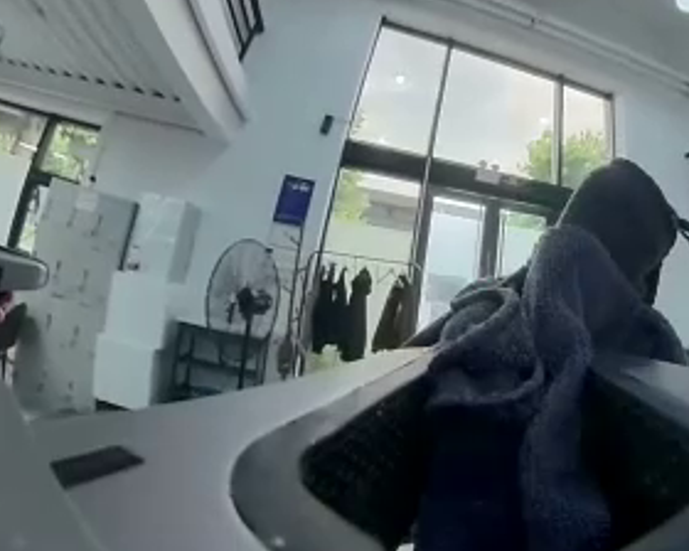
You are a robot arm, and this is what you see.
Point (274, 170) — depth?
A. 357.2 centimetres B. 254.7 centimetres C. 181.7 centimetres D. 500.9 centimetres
A

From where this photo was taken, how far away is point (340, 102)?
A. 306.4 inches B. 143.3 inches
B

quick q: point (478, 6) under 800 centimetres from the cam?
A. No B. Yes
B

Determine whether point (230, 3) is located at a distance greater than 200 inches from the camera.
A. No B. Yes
A

